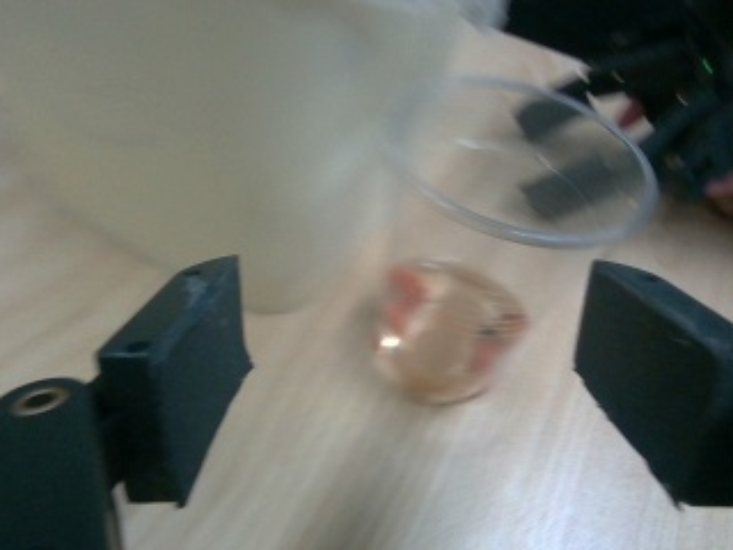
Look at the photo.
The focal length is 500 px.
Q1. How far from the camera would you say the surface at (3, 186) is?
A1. 22.7 centimetres

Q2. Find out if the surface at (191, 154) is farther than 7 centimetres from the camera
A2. Yep

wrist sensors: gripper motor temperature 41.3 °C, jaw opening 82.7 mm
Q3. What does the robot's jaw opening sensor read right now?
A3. 82.7 mm

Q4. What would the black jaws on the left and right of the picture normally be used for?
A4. Gripping and picking up objects

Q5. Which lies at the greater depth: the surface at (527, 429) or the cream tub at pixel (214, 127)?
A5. The surface at (527, 429)

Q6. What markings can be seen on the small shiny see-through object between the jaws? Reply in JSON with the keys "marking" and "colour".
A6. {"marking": "patches", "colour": "reddish"}

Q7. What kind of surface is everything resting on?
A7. Everything is resting on a pale surface with a wood-grain look.

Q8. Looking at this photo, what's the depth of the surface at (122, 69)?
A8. 13.5 centimetres

